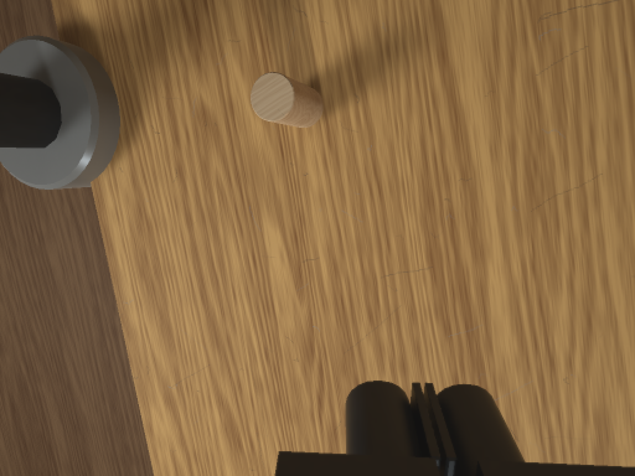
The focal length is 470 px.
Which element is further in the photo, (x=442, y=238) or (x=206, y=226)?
(x=206, y=226)

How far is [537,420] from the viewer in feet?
0.768

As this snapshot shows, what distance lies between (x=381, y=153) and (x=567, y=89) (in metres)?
0.087

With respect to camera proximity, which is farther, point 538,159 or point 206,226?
point 206,226

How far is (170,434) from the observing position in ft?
1.013

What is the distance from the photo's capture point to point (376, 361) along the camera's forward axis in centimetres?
25.6

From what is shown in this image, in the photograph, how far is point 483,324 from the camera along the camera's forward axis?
0.771ft

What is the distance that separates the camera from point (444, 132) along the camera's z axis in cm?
22.7

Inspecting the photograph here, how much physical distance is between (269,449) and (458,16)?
0.856 feet

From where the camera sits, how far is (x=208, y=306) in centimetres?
28.4

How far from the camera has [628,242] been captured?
0.688 ft

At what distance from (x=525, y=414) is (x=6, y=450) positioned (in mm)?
1655

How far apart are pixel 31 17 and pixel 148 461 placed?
3.792 ft

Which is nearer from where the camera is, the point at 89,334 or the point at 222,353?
the point at 222,353

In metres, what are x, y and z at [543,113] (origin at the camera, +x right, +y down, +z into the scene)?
(0.103, -0.057, 0.212)

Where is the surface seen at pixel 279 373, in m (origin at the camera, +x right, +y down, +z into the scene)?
(-0.022, 0.080, 0.276)

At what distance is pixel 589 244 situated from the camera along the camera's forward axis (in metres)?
0.215
